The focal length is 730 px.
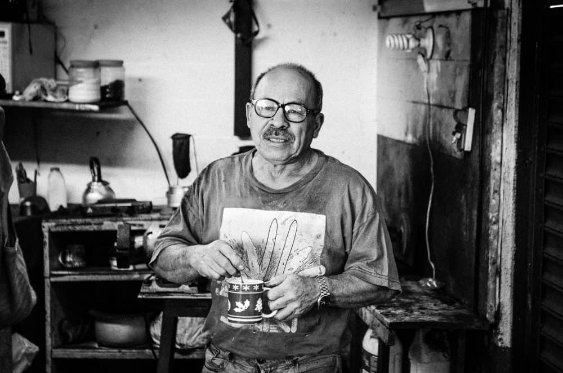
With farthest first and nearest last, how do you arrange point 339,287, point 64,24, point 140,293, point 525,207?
point 64,24 > point 140,293 > point 525,207 > point 339,287

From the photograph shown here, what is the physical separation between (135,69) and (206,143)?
60 cm

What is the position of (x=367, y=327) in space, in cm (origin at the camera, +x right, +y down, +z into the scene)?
(47, 77, 402)

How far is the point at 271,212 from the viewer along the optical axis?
7.48ft

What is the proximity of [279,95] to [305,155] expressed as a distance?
0.21m

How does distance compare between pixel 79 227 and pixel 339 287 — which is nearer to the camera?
pixel 339 287

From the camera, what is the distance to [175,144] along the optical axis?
13.3 ft

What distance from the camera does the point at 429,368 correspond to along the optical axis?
10.7 ft

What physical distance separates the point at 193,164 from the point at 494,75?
2.05 m

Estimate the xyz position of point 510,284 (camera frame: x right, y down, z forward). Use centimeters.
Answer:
(91, 39, 289)

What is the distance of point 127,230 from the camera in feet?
12.3

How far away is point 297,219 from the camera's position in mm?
2266

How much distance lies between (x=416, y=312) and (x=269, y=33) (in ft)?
6.55

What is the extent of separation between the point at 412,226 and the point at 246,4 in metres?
1.58

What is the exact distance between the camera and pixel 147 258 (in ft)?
12.7

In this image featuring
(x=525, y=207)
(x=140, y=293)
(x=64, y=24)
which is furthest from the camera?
(x=64, y=24)

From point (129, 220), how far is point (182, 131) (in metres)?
0.76

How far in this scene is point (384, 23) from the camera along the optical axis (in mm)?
4168

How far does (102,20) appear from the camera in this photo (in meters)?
4.25

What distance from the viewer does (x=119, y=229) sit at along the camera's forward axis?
3762 millimetres

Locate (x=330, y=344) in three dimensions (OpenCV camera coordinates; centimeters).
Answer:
(15, 49, 226)

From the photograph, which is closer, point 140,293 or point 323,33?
point 140,293

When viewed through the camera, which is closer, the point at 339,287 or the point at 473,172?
the point at 339,287
